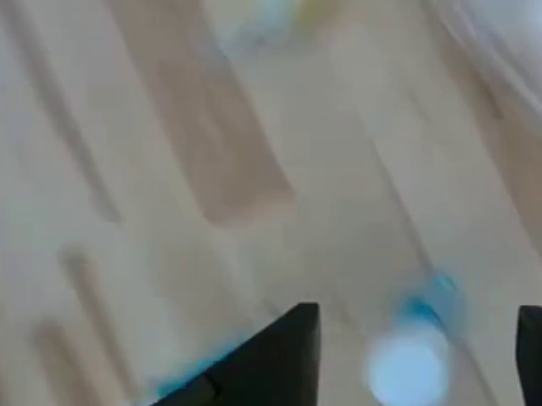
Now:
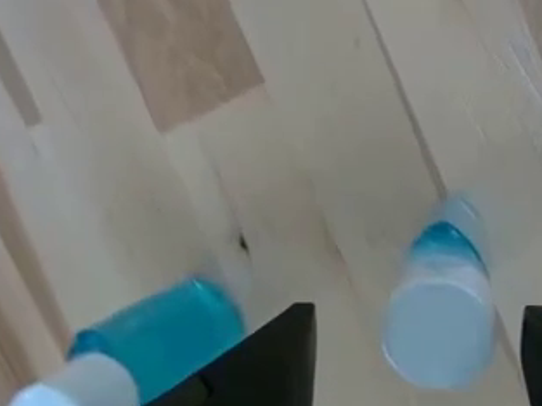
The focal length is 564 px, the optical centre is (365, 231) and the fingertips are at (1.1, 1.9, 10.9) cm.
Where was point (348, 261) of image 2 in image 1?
[355, 324]
